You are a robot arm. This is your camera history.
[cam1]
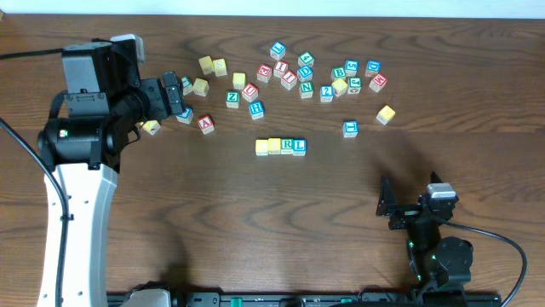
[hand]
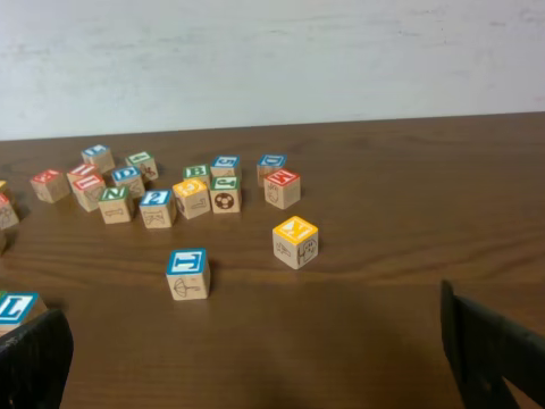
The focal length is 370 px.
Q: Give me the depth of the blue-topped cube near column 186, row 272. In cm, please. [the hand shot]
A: 29.3
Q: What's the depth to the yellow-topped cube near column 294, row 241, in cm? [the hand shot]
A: 31.9
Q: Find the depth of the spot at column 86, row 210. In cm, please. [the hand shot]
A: 42.7
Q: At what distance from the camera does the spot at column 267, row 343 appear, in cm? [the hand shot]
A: 27.2
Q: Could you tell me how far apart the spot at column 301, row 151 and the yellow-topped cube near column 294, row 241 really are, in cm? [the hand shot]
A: 23.3
